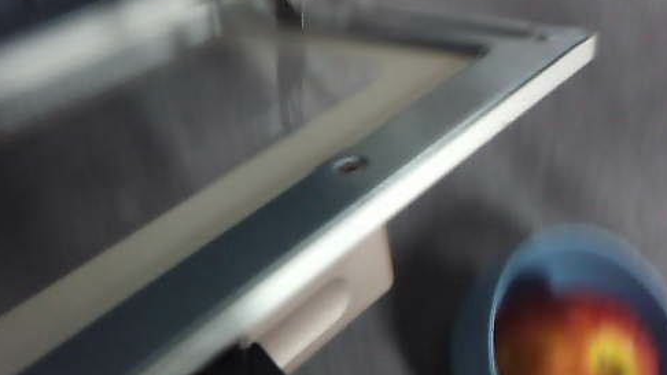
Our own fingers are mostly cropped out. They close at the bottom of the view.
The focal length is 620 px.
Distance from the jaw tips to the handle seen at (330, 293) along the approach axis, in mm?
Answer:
about 36 mm
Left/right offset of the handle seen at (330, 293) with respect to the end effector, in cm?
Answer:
2.1 cm right
